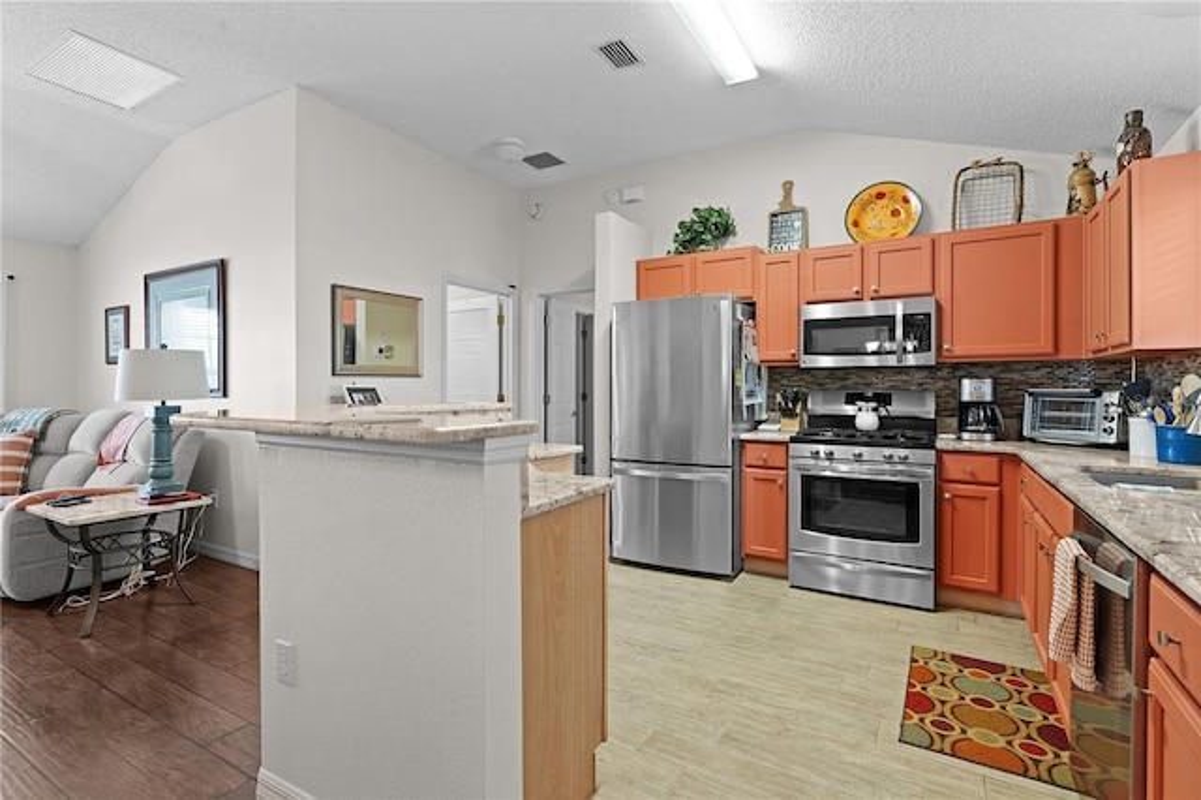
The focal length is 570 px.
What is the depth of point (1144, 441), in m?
2.566
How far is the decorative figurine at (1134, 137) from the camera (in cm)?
247.5
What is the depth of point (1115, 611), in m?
1.402
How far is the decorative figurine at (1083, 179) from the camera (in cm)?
316.7
